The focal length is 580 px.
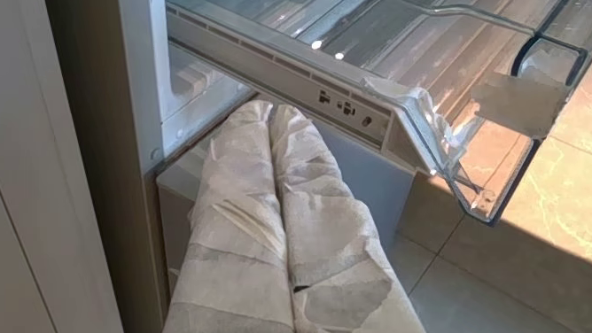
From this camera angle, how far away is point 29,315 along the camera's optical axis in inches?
18.14

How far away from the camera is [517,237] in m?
1.559

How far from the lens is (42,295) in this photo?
464mm

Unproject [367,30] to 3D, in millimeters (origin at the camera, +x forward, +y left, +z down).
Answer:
(610, -71, -141)

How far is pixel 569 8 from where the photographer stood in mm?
324

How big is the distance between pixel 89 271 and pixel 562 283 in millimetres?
1270

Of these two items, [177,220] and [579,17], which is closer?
[579,17]

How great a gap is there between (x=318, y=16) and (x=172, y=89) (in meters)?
0.200

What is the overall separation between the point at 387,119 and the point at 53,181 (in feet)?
0.799

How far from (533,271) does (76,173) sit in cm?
131.0

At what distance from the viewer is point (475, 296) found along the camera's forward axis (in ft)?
4.652

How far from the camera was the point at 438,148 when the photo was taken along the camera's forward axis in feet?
1.319

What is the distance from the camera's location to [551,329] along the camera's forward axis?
137.8cm

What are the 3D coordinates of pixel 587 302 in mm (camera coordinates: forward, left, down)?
(1444, -663, 314)

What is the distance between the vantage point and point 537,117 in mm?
327

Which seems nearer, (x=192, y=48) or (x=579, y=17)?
(x=579, y=17)

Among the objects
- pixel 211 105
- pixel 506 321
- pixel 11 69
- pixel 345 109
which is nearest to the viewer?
pixel 11 69

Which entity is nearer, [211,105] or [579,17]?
[579,17]

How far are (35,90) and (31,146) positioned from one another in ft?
0.142

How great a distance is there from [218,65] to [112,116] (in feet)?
0.316

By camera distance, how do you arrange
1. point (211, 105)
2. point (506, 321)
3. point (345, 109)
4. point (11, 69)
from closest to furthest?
point (11, 69), point (345, 109), point (211, 105), point (506, 321)

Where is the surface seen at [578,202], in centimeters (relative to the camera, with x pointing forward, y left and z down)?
(166.8, -74.6, 9.5)

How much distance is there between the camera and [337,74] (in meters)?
0.408
